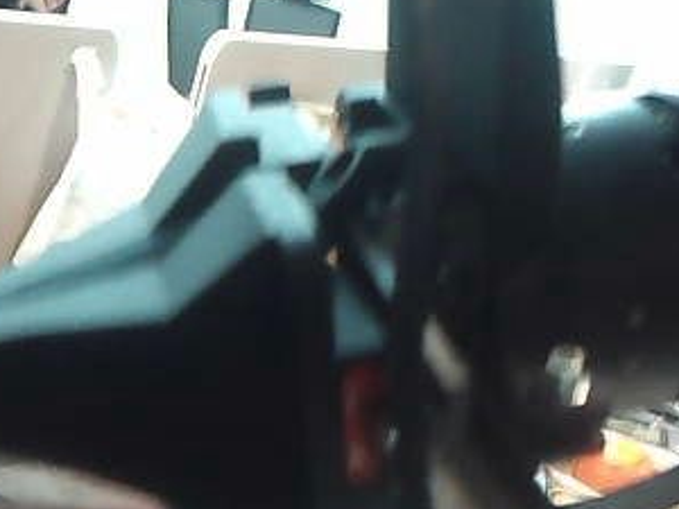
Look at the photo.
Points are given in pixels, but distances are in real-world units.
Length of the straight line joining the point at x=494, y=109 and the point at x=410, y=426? 0.046 metres
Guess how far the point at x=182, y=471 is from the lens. 0.165 metres
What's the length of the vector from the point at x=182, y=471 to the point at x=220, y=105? 0.068 metres
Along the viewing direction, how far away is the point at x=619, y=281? 0.165 metres
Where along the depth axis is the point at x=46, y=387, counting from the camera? 0.161 metres
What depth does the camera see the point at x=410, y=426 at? 0.147 metres
